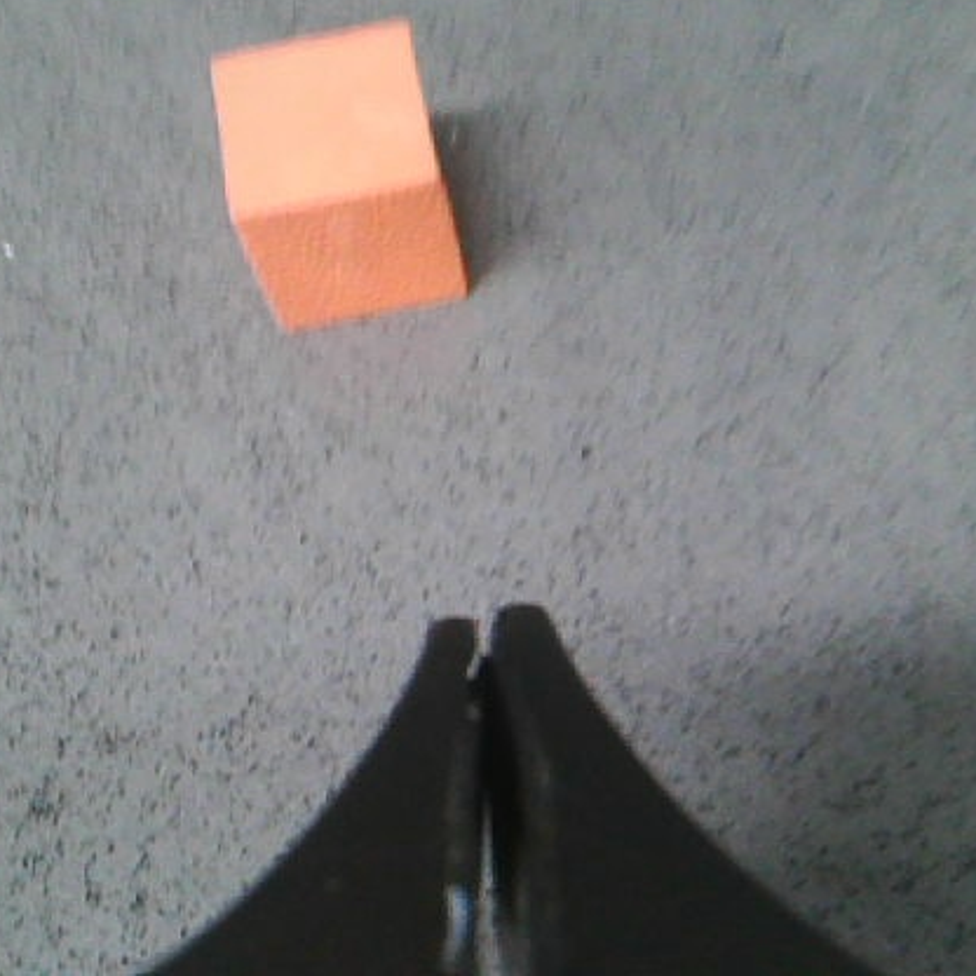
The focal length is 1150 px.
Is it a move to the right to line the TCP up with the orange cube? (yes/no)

no

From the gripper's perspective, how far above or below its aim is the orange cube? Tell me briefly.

Just 0.006 metres up.

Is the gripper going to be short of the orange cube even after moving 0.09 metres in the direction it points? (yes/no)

yes

